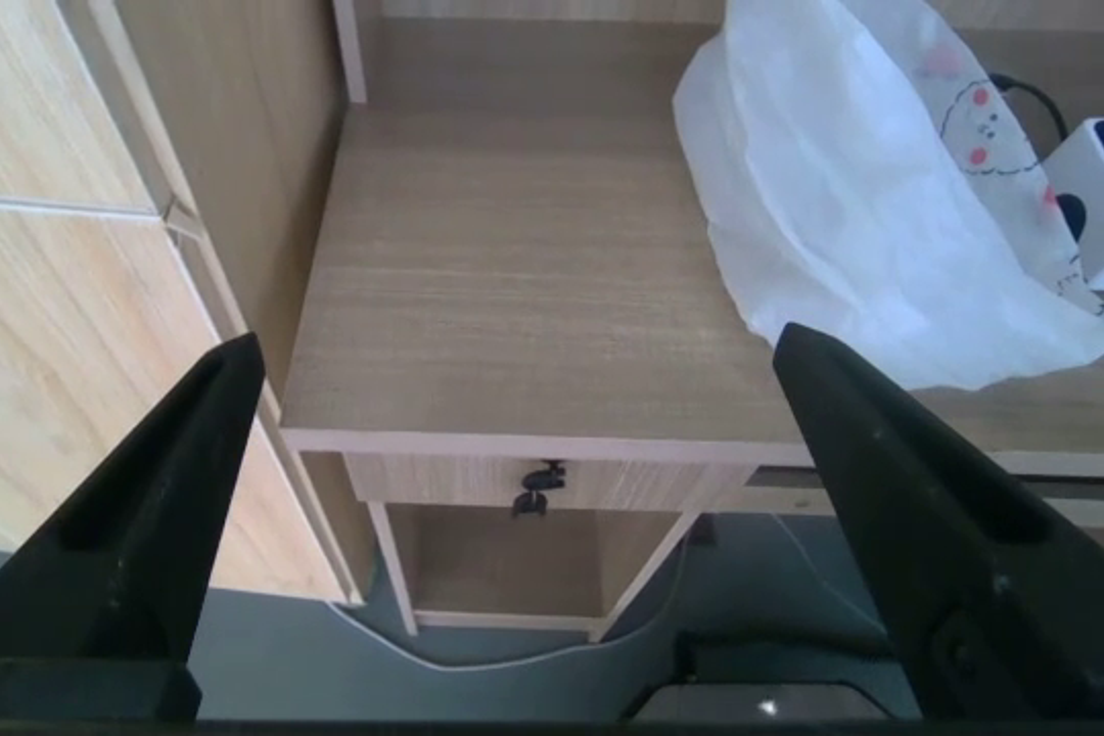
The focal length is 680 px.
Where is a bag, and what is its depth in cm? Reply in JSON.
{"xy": [892, 238], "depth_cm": 38.5}
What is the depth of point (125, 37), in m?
0.290
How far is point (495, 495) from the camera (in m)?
0.507
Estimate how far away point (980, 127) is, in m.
0.490
